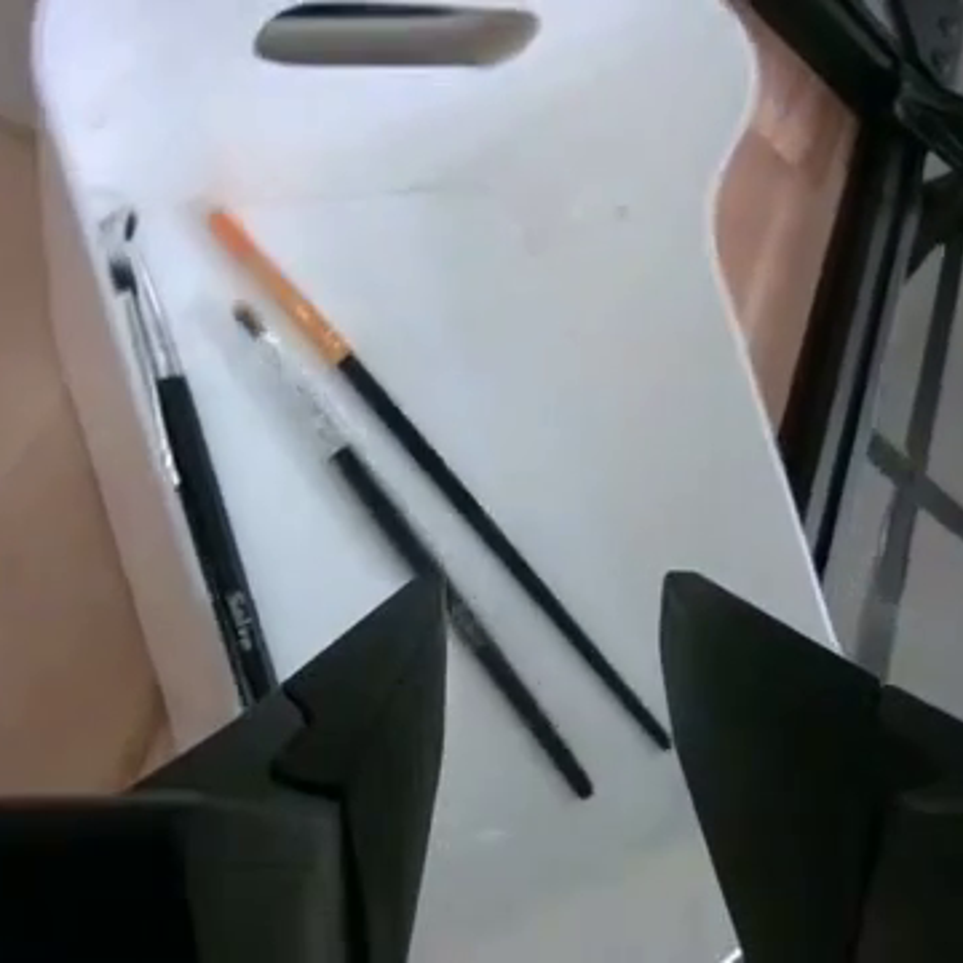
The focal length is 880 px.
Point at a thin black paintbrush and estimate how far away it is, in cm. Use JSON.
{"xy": [373, 496], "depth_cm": 20.6}
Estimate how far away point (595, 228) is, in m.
0.215
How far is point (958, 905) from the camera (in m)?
0.053
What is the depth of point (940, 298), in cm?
185.1
